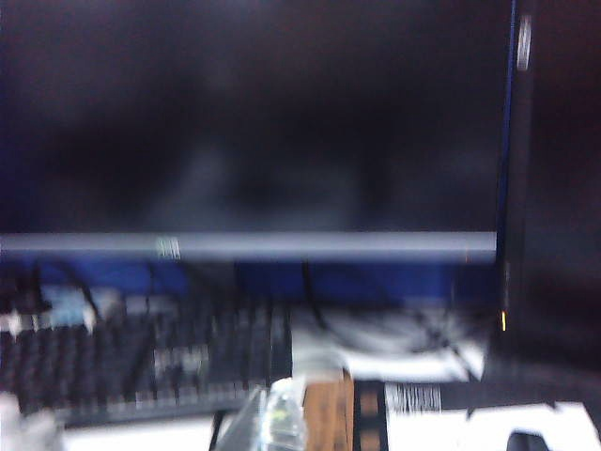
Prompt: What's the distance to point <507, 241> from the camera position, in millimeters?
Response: 392 millimeters.

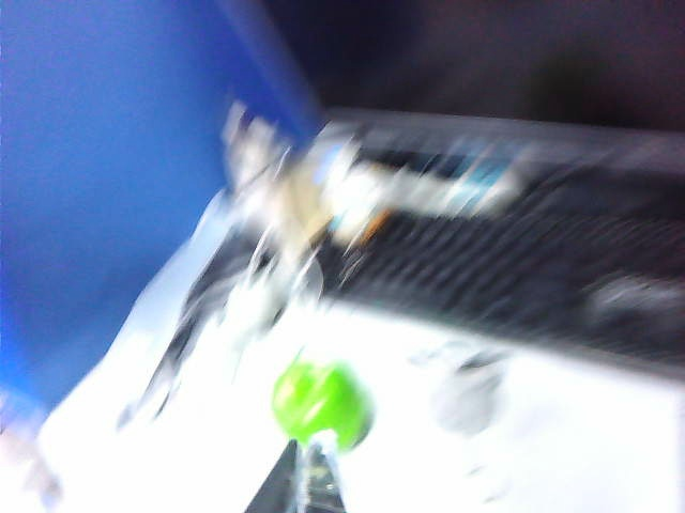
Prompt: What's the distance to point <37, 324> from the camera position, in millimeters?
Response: 592 millimeters.

